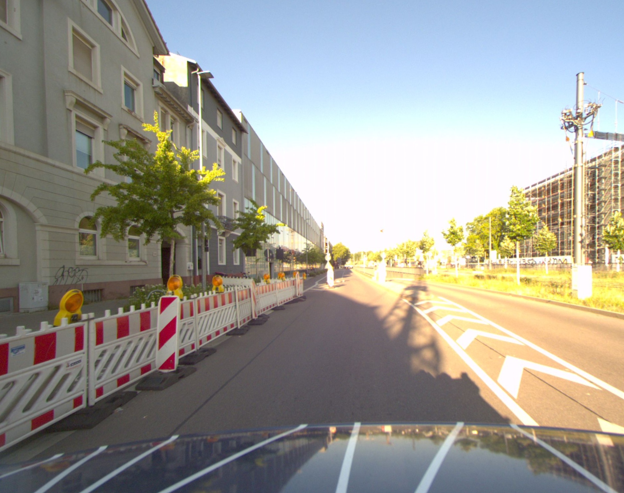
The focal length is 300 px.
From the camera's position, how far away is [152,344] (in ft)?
14.6

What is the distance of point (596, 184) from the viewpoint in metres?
49.0

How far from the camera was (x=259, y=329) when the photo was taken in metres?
8.44

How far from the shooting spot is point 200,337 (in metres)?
5.86

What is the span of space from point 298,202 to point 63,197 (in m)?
57.3

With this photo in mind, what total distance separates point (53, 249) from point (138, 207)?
3809mm

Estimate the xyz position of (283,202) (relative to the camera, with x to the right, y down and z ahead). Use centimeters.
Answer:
(-414, -718, 5236)

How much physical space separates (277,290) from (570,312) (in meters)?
10.0

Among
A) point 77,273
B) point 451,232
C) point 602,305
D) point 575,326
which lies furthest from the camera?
point 451,232

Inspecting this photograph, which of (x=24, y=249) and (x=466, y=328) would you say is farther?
(x=24, y=249)

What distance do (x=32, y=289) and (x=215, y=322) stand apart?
821 centimetres

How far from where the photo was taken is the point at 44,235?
39.2ft

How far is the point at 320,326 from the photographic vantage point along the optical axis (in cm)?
838

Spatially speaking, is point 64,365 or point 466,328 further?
point 466,328

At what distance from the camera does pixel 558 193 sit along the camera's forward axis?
57.1 metres

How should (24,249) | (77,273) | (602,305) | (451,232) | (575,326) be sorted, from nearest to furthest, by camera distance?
(575,326) < (602,305) < (24,249) < (77,273) < (451,232)

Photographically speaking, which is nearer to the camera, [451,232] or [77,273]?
[77,273]

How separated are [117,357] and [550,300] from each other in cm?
1295

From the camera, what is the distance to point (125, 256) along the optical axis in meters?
15.7

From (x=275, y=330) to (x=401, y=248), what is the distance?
51.6 m

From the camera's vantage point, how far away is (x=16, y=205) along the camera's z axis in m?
11.2

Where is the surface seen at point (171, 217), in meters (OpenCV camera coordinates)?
(-5.01, -1.00, 12.27)

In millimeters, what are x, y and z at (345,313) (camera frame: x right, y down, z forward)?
(1250, 2366, 10537)
